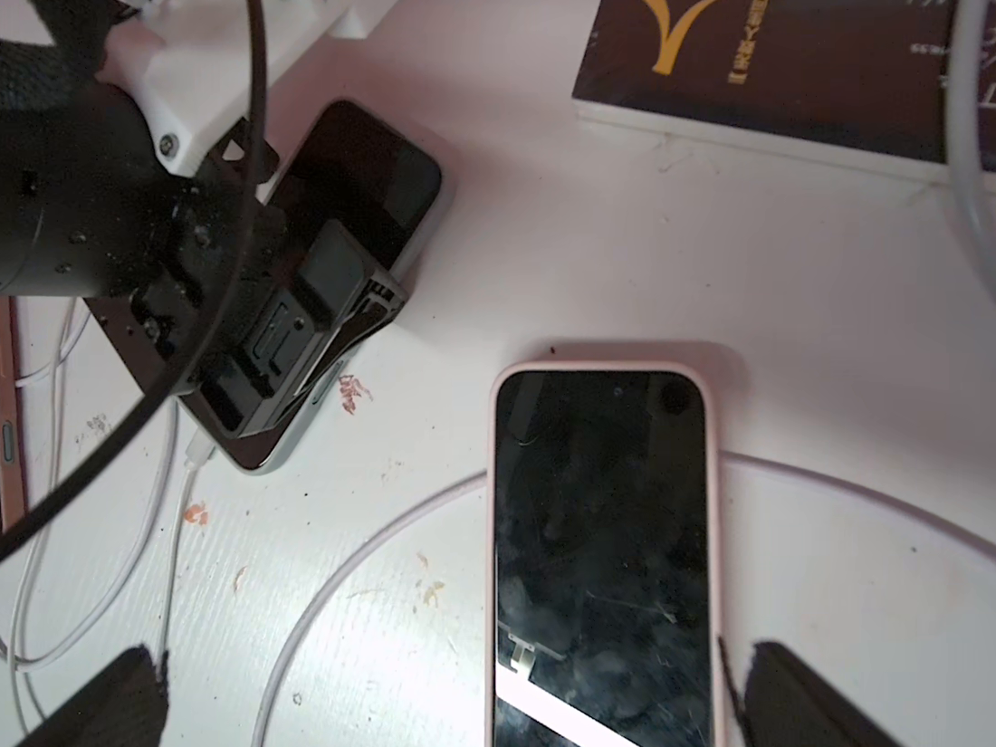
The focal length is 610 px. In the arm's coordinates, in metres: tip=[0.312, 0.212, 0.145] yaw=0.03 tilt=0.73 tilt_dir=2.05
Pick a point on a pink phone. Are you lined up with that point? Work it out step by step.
Pink phone: pixel (607, 603)
Spot straight below the gripper: (574, 562)
Offset right in the picture ≈ 0.011 m
Offset up in the picture ≈ -0.012 m
Picture right, in the arm's axes = (cos(yaw), sin(yaw)) = (cos(0.03), sin(0.03)) = (1.000, 0.030)
Picture up, in the arm's axes = (-sin(yaw), cos(yaw)) = (-0.030, 1.000)
Move = offset right × picture right + offset up × picture up = 0.011 × (1.000, 0.030) + (-0.012) × (-0.030, 1.000) = (0.011, -0.012) m
Target = tip + move = (0.312, 0.212) + (0.011, -0.012) = (0.323, 0.200) m
Distance to move = √(0.011² + (-0.012)²) = 0.016 m
Lined up (within 0.02 m)? 0.016 < 0.02, so yes
